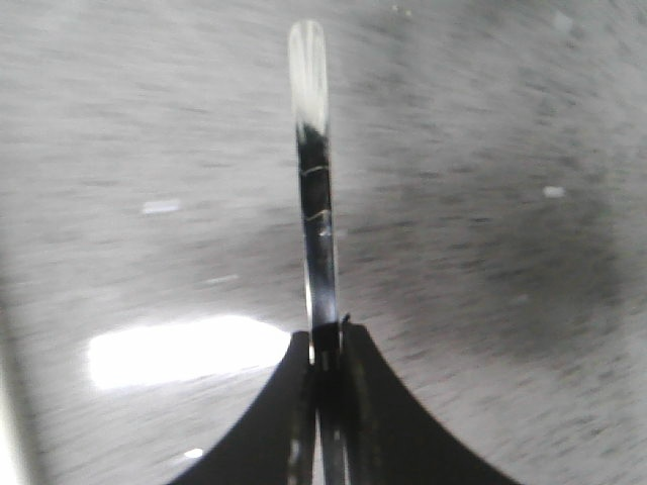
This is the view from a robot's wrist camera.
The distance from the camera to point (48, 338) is 7.1 in.
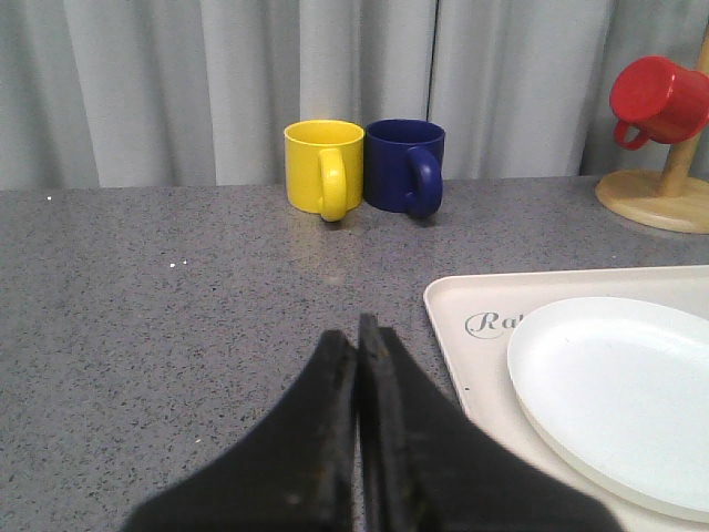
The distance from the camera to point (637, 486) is 11.9 in.
